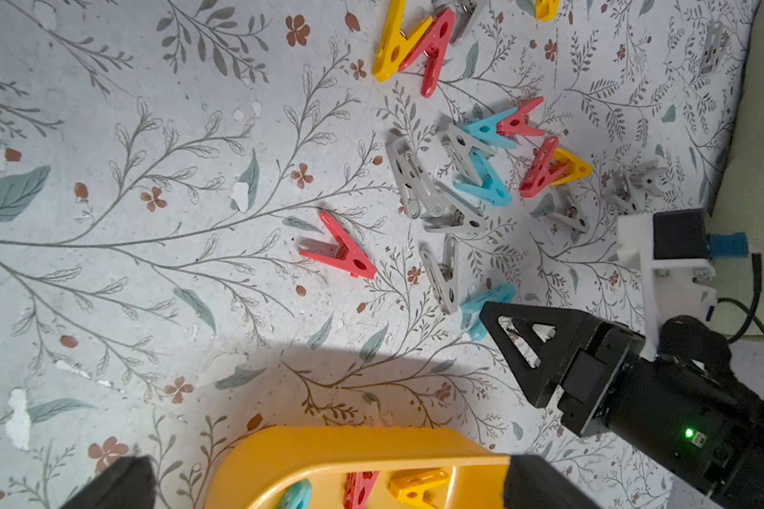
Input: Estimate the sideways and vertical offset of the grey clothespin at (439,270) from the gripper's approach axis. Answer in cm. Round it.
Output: The gripper should go 8 cm to the right and 6 cm down.
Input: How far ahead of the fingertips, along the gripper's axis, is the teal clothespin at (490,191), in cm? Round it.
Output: The teal clothespin at (490,191): 24 cm.
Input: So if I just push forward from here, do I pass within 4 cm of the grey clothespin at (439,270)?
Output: No.
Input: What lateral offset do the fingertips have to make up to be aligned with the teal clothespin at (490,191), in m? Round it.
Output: That's 0.12 m to the right.
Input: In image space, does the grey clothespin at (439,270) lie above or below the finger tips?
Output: The grey clothespin at (439,270) appears above the finger tips in the photo.
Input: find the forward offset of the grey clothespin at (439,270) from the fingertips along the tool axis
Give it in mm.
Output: That'd be 200 mm.
